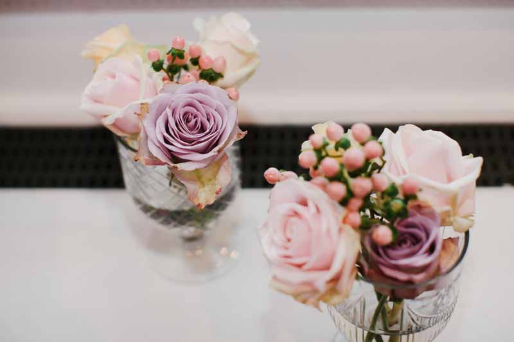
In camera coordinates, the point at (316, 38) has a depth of 79.0cm.
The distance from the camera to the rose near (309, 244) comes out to 44.6cm.
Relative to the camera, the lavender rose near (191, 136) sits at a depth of 50.8cm.
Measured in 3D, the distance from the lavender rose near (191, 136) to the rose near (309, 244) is 10.9cm.
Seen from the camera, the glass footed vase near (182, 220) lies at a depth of 61.6cm.
